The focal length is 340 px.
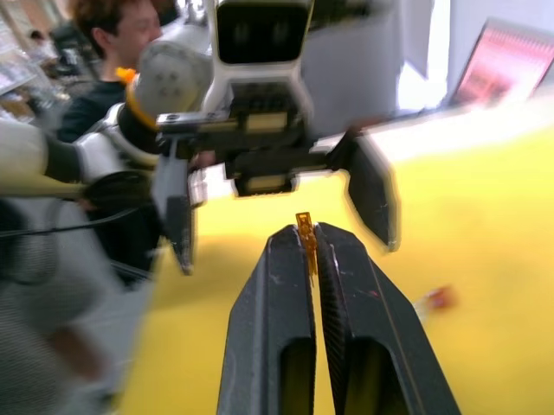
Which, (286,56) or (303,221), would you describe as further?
(286,56)

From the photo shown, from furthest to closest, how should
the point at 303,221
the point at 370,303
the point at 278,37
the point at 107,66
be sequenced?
the point at 107,66 → the point at 278,37 → the point at 303,221 → the point at 370,303

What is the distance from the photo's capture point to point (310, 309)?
0.06m

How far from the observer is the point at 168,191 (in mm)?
146

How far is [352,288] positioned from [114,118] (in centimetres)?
30.2

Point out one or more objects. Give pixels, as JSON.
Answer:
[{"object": "orange fuse", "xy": [305, 239]}]

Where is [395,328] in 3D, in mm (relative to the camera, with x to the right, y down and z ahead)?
(21, 22, 61)

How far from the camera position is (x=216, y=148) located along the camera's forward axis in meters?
0.18

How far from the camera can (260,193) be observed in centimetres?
20.7

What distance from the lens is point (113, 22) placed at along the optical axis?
825mm

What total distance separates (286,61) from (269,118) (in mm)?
28

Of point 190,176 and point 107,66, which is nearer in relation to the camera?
point 190,176

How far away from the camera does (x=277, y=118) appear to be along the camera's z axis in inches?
6.89

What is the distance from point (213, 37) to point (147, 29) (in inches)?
32.78

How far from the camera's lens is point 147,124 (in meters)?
0.28

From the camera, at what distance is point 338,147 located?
191mm

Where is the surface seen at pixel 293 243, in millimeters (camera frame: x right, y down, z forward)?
(4, 9, 81)
